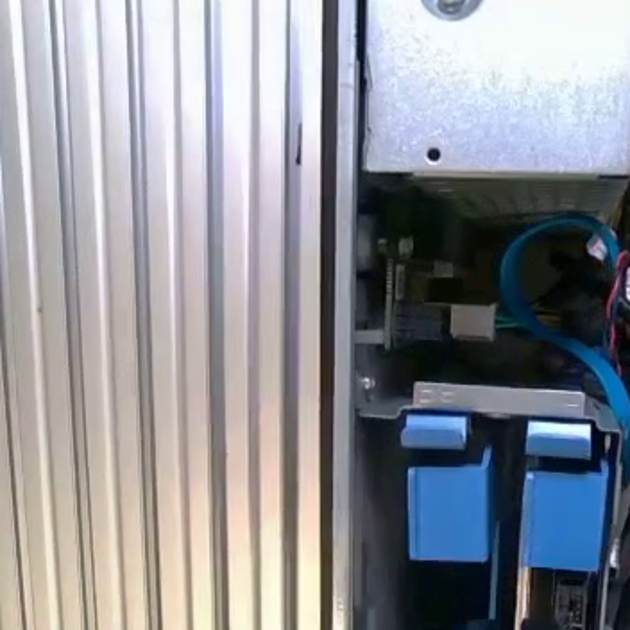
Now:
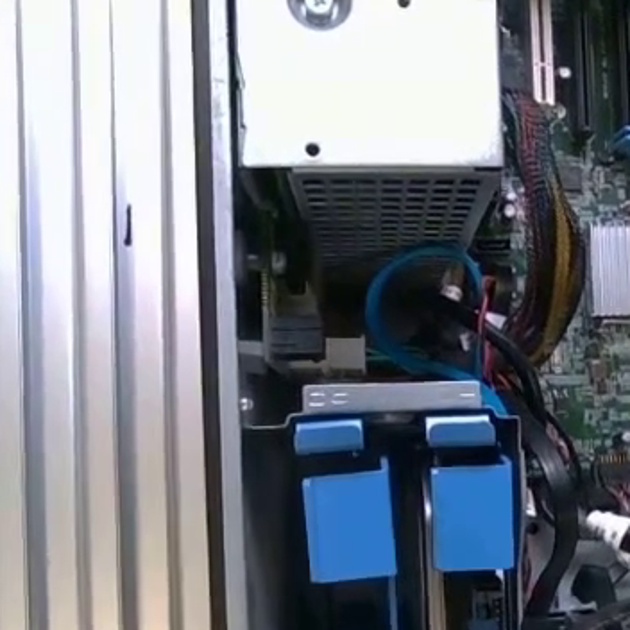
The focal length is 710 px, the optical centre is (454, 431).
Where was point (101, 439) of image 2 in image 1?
[269, 351]
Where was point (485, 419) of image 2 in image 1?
[586, 430]
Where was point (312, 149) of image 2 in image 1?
[433, 154]
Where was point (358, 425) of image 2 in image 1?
[463, 424]
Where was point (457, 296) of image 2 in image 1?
[599, 257]
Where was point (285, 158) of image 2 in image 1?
[406, 163]
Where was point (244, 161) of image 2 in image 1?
[366, 167]
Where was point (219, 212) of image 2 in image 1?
[340, 220]
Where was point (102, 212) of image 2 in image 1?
[275, 132]
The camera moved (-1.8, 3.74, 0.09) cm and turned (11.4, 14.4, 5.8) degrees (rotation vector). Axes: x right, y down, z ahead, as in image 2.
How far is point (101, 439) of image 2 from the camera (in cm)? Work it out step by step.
Same point in image 1: (269, 351)
Lens distortion: small
With the camera's turn undone = (269, 351) rotated by (-11.4, -14.4, -5.8) degrees = (59, 523)
Disparity in y = 523 − 439 = 84 px
Pixels from centre = 523 − 431 = 92 px
Depth = (focal length × move down − pixels from centre × move ahead) / disparity = (710 × 3.74 − 92 × 0.09) / 84 = (2655.4 − 8.28) / 84 = 2647.12 / 84 = 31.5 cm
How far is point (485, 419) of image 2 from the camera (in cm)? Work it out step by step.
Same point in image 1: (586, 430)
Lens distortion: small
With the camera's turn undone = (586, 430) rotated by (-11.4, -14.4, -5.8) degrees = (413, 568)
Disparity in y = 568 − 419 = 149 px
Pixels from centre = 568 − 431 = 137 px
Depth = (focal length × move down − pixels from centre × move ahead) / disparity = (710 × 3.74 − 137 × 0.09) / 149 = (2655.4 − 12.33) / 149 = 2643.07 / 149 = 17.7 cm
